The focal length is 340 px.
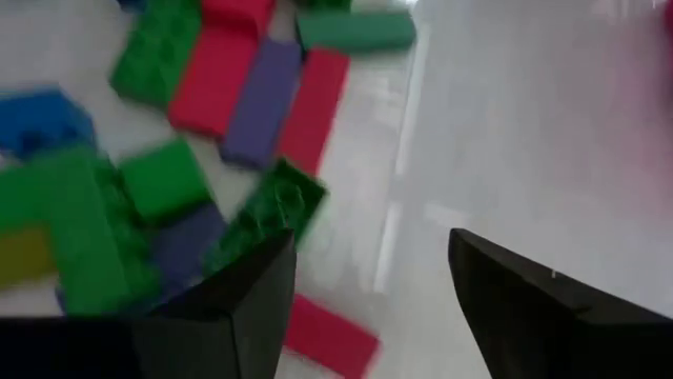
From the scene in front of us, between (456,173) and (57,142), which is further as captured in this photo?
(456,173)

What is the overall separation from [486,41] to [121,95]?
0.773ft

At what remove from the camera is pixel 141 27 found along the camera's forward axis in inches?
7.01

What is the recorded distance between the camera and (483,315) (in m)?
0.085

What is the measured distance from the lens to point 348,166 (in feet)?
0.651

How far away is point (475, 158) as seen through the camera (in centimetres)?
21.4

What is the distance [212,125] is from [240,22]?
59 millimetres

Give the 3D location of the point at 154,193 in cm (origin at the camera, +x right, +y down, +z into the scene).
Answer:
(-7.8, 0.2, 14.8)

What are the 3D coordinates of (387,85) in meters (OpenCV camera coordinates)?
(0.034, -0.066, 0.218)

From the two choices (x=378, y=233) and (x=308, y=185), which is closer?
(x=308, y=185)

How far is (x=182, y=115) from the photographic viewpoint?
0.175 metres

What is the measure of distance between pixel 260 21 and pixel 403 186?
0.121 metres

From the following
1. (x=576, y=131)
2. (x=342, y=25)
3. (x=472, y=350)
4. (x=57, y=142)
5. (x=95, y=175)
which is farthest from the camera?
(x=576, y=131)

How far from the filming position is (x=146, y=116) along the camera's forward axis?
0.187m

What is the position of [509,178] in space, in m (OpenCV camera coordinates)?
(0.110, -0.007, 0.214)

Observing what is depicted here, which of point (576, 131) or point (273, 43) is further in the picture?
point (576, 131)

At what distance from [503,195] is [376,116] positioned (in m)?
0.092

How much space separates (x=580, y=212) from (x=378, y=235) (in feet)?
0.445

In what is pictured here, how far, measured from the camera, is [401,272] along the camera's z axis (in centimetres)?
18.7

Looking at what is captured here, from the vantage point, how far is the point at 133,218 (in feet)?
0.478

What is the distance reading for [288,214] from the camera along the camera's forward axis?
0.159 meters

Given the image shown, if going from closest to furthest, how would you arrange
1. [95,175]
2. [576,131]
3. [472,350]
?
[95,175], [472,350], [576,131]

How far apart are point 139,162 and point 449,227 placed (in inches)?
6.46
